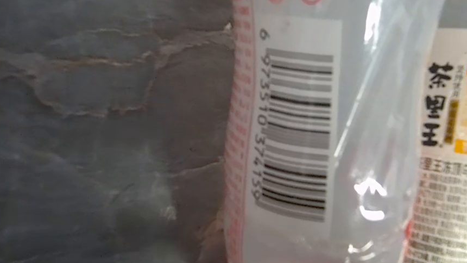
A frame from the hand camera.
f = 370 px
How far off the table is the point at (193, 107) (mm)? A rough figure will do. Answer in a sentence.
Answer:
Measured up from the table, the point at (193, 107) is at 0 millimetres.
